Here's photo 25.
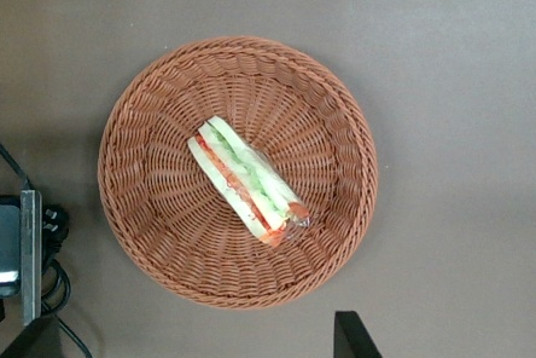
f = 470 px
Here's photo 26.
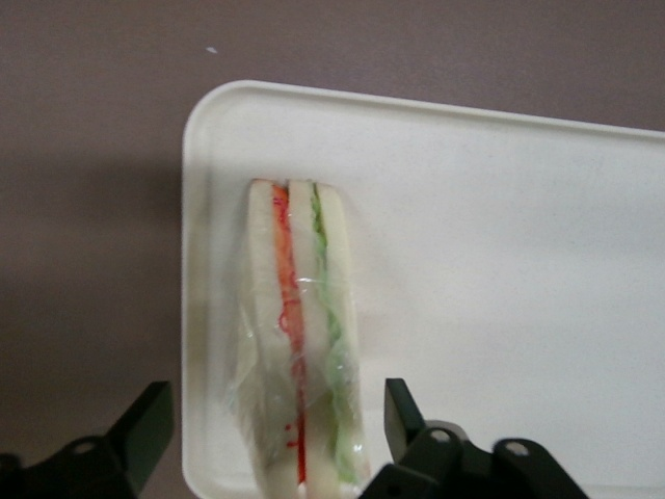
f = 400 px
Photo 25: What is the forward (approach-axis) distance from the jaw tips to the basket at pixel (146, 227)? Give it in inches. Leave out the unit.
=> 14.1
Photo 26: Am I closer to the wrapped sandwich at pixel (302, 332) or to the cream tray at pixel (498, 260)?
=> wrapped sandwich
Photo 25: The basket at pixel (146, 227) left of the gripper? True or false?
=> True
